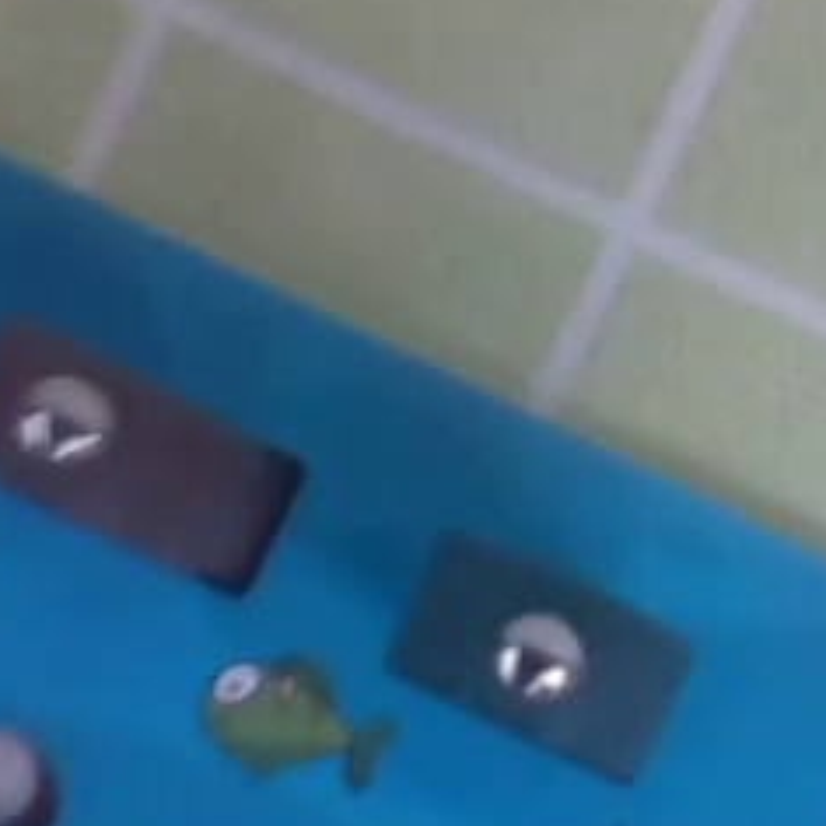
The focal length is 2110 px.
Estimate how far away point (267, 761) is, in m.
0.195
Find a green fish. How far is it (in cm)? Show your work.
Position in the image: (271, 712)
Opposite edges: (226, 669), (368, 783)
Size in the image = sqrt((368 - 226)**2 + (783 - 669)**2) = 182 px
Physical size ~ 1.7 cm
Distance = focal length * physical size / size in the image = 2110 * 1.7 / 182 = 19.7 cm
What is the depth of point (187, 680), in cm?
19.5
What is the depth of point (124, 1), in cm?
19.9
